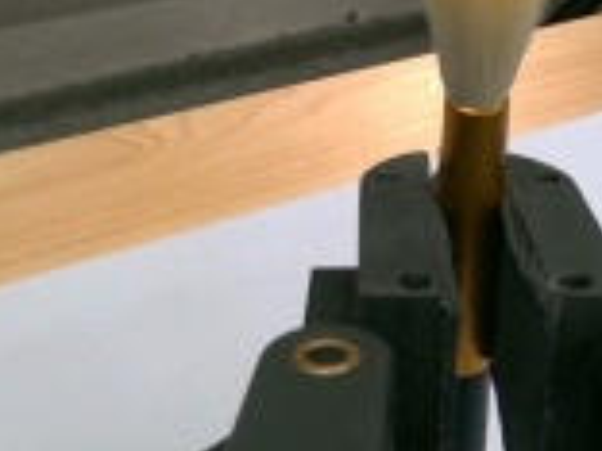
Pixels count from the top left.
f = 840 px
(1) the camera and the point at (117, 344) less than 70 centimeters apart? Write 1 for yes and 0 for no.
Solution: 1
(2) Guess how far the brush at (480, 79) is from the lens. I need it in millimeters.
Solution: 88
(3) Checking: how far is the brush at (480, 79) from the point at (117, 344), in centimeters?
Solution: 22.4
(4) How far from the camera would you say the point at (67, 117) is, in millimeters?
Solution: 1307
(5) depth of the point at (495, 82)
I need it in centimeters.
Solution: 8.9
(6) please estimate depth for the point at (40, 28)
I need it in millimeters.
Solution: 1472
